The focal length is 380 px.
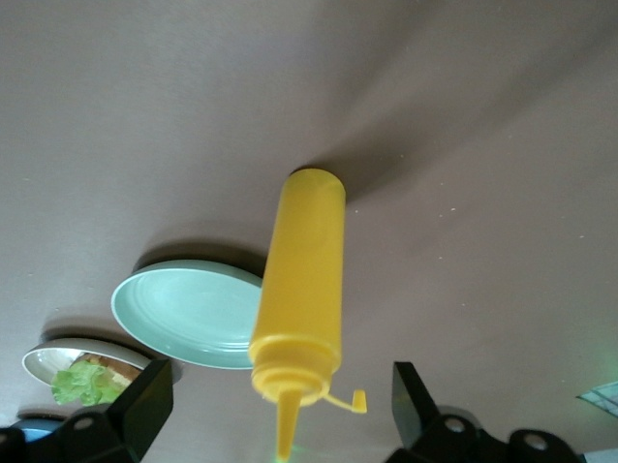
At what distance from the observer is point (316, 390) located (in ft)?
0.55

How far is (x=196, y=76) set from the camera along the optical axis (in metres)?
0.23

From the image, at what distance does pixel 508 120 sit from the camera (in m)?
0.23

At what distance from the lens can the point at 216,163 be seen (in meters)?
0.27

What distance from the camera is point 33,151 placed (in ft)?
0.91

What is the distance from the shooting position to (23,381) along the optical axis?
63.0 centimetres

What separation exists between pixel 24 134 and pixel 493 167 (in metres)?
0.33

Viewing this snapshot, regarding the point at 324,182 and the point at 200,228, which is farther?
the point at 200,228

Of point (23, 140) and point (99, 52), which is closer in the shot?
point (99, 52)

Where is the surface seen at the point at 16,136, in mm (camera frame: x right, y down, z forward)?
(-209, -68, 268)

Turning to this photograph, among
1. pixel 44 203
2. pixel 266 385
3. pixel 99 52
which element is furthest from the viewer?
pixel 44 203

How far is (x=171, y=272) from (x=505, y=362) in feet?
1.30

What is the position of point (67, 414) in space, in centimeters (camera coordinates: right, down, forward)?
(-48.7, 36.8, 75.0)

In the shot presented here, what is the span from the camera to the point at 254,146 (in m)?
0.26

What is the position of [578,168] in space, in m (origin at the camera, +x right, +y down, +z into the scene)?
(0.180, -0.042, 0.246)

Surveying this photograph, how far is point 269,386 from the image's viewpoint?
0.17 m

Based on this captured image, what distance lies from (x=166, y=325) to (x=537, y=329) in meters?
0.41

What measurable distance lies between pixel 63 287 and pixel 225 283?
0.20 meters

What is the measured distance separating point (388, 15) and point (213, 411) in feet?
2.20

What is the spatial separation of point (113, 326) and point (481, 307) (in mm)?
429

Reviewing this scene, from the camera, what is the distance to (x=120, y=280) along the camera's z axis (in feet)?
1.28

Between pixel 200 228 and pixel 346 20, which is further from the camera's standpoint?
pixel 200 228

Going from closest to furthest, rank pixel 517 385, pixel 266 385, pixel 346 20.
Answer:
pixel 266 385 → pixel 346 20 → pixel 517 385
